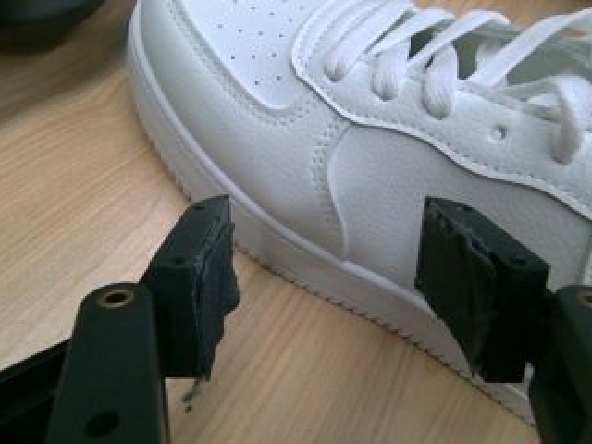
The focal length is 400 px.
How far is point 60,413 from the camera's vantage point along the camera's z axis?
47mm

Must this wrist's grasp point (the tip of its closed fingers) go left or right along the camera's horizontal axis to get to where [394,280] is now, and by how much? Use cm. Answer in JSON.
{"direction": "right", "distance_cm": 2.5}

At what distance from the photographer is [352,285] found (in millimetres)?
145

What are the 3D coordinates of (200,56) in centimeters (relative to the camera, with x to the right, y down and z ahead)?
(-3.2, -5.6, 13.5)

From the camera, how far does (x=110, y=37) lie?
18.9 cm

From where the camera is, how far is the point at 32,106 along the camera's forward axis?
6.44 inches

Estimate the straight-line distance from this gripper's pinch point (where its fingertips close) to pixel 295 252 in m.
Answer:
0.035

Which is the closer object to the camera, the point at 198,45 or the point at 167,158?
the point at 198,45

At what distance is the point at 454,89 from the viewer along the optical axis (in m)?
0.110

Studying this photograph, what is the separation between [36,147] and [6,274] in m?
0.053

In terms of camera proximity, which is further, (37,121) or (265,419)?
(37,121)

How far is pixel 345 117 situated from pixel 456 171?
0.035 m

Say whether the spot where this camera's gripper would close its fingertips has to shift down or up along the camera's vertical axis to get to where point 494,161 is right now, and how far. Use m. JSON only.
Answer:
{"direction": "up", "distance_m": 0.018}

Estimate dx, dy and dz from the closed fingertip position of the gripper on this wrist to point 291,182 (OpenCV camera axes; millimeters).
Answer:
(-9, -15, 18)

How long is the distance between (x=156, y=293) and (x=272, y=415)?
8.7cm

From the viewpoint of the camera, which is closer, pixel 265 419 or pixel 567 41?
pixel 567 41

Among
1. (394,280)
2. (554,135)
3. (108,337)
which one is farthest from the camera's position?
(394,280)

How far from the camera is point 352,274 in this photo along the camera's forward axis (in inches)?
5.50

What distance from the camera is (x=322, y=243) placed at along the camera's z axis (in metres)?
0.136

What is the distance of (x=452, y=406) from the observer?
6.23 inches

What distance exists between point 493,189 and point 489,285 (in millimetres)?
43

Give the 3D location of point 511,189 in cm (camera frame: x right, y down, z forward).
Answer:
(5.6, -0.8, 10.5)

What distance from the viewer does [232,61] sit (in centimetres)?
13.3

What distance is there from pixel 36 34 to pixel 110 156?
71 mm

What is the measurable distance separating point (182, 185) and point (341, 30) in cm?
8.3

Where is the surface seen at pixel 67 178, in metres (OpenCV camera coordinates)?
(-0.089, -0.017, 0.155)

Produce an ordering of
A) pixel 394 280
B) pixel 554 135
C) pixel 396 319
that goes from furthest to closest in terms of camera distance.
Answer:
pixel 396 319
pixel 394 280
pixel 554 135
